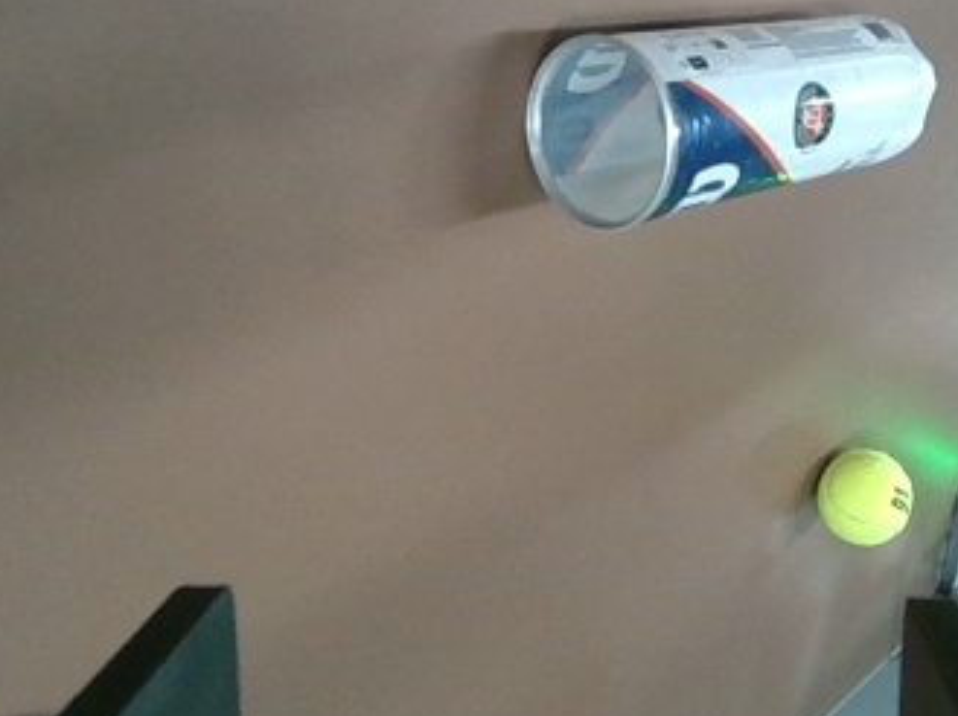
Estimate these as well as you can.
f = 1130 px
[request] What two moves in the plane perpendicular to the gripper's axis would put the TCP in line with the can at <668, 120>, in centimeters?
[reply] right by 2.0; up by 8.1
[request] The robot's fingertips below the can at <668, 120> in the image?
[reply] yes
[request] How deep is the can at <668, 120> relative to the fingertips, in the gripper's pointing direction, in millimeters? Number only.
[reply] 258
